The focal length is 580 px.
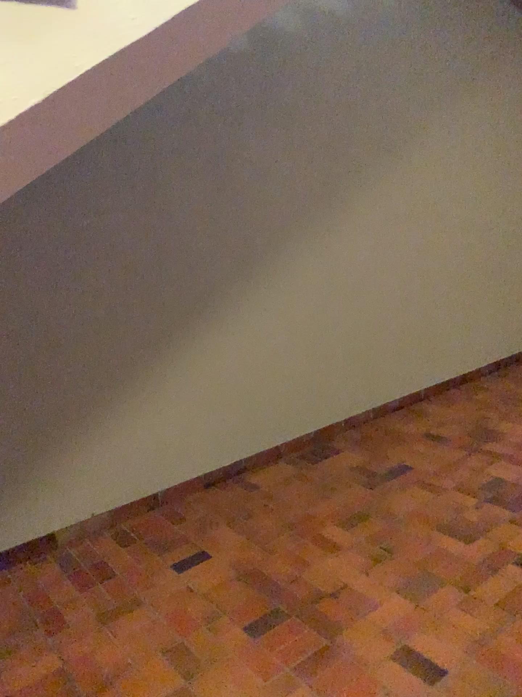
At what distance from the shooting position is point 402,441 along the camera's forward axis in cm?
396

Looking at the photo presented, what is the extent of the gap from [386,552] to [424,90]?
3.43 metres

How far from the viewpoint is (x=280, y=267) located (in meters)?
3.82

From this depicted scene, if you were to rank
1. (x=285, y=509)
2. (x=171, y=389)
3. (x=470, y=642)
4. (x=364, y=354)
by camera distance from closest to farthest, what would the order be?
(x=470, y=642), (x=285, y=509), (x=171, y=389), (x=364, y=354)

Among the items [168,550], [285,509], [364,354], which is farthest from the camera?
[364,354]

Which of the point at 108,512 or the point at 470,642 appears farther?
the point at 108,512

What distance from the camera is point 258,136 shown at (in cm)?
360

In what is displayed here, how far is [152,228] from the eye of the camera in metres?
3.25

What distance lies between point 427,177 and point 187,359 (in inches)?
98.0

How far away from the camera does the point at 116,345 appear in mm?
3203

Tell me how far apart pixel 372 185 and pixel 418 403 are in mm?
1742

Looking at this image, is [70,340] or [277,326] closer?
[70,340]

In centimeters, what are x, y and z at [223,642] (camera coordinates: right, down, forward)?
(-14, 117, 226)

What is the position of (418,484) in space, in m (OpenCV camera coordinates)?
(0.91, 0.82, 3.34)

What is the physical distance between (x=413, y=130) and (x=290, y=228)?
4.63 feet

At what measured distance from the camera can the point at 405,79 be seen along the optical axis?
4.30 meters

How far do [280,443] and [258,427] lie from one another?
9.7 inches

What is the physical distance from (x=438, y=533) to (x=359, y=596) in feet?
2.01

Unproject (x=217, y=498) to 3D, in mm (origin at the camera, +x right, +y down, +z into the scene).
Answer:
(-248, 920, 3410)

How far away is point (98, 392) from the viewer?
3.17 meters

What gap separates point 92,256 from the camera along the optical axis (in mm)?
3061

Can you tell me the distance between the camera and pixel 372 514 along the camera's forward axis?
3.07m

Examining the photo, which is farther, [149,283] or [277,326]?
[277,326]
